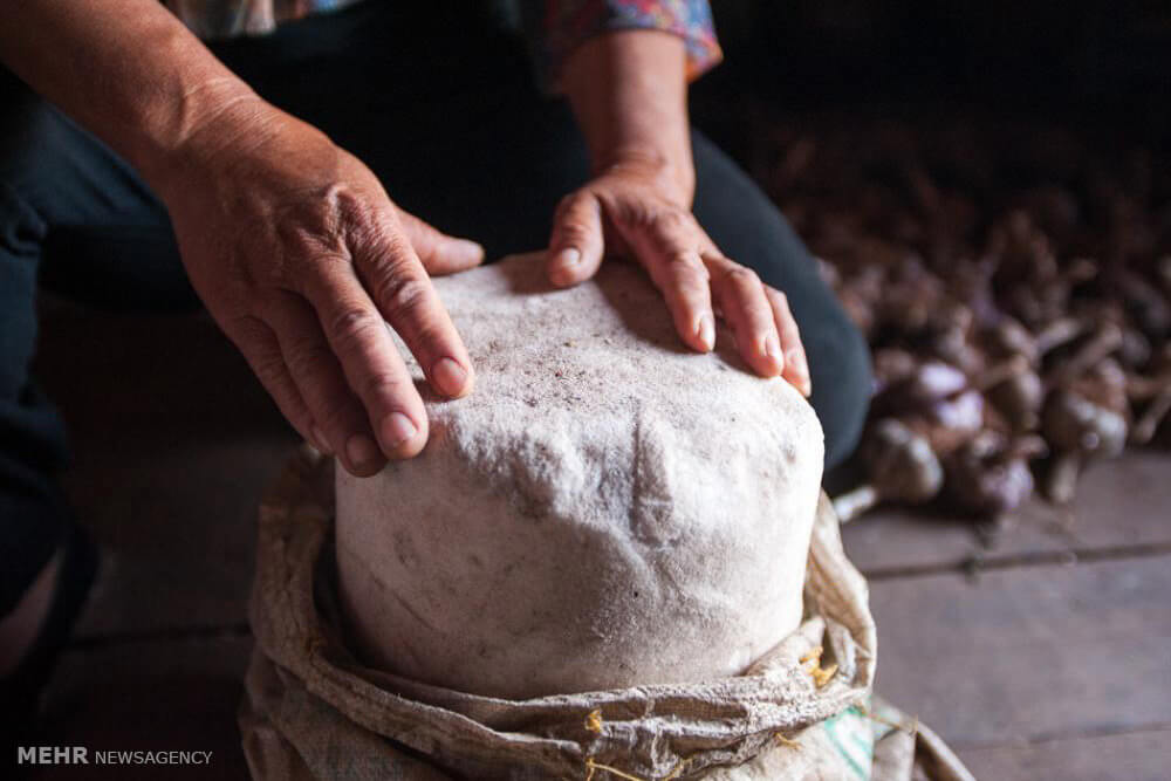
Any idea how wide the white salt block at (582, 501) is?
Around 25.0cm.
